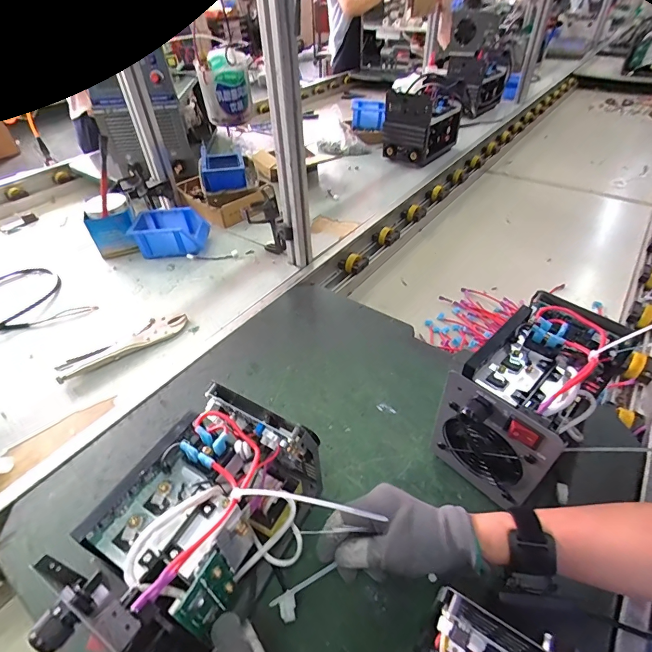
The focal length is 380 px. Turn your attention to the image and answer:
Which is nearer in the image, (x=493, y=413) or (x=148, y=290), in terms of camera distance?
(x=493, y=413)

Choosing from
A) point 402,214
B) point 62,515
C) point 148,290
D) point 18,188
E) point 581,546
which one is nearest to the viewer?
point 581,546

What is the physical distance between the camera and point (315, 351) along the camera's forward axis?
2.086ft

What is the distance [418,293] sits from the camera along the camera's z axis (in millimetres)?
873

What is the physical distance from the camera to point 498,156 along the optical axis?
54.40 inches

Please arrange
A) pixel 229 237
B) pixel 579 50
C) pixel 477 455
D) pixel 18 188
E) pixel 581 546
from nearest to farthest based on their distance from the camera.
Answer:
pixel 581 546, pixel 477 455, pixel 229 237, pixel 18 188, pixel 579 50

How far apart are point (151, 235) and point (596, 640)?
91.6 centimetres

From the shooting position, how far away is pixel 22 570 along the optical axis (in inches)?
16.32

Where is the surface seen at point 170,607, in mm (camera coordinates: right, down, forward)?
(-115, 207, 281)

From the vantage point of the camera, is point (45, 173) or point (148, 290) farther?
point (45, 173)

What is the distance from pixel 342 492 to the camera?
0.471m

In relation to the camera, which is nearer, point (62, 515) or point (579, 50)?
point (62, 515)

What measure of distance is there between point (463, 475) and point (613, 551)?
6.39 inches

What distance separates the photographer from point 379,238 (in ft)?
3.173

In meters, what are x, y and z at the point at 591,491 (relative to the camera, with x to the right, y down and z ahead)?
(0.320, 0.200, 0.461)

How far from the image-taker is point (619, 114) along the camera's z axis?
154.7cm

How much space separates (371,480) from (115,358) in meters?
0.458

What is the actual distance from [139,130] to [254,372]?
68.0cm

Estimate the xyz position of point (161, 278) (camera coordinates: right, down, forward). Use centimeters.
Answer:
(-34.9, -10.1, 81.1)

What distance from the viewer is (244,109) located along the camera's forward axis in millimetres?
499

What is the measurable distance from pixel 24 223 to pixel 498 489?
57.02 inches

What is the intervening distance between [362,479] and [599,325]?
324mm

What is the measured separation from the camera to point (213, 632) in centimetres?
32.9
